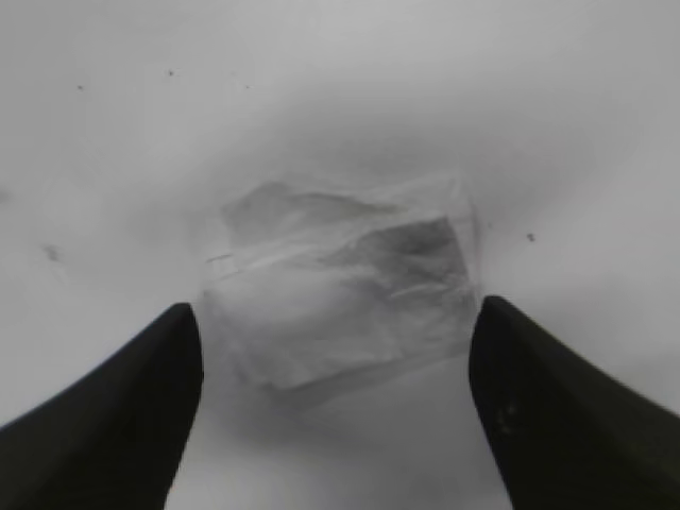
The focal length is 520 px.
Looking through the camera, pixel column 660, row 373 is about 5.4 in away.
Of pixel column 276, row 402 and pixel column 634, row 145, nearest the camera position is pixel column 634, row 145.
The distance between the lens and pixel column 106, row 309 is 6.0 in.
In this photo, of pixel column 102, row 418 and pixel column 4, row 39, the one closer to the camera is pixel column 102, row 418.
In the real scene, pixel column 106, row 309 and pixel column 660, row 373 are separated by 6.0 in, point to point.
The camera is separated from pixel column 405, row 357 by 5.5 in.
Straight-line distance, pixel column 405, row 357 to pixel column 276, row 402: 1.6 in.
